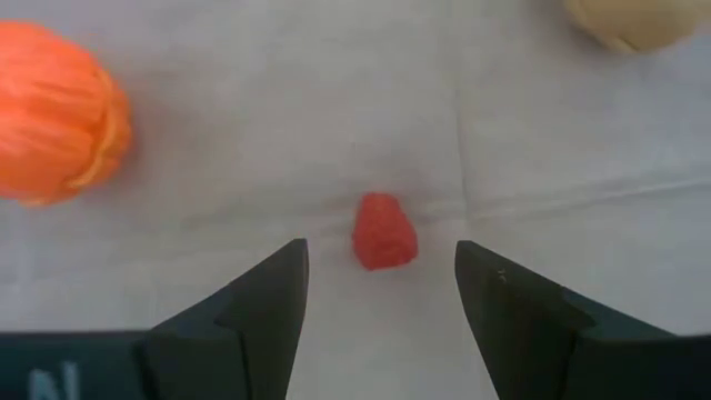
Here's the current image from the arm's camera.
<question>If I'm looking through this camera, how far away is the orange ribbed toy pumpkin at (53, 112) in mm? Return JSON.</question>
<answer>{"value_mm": 94}</answer>
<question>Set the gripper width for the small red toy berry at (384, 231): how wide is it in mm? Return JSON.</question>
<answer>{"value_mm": 22}</answer>
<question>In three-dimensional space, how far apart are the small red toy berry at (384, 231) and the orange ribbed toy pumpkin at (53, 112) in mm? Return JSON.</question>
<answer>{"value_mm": 100}</answer>
